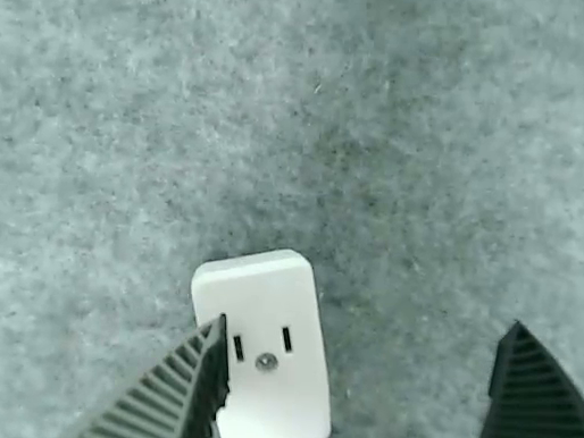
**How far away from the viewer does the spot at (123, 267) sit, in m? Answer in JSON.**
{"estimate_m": 0.136}

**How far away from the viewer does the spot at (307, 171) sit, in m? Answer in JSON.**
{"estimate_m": 0.145}

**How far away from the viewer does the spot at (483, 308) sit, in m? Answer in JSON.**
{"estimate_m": 0.156}

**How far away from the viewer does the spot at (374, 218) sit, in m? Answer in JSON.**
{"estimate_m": 0.149}

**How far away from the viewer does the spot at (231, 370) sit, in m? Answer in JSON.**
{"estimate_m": 0.121}

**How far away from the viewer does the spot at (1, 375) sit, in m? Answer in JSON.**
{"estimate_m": 0.132}

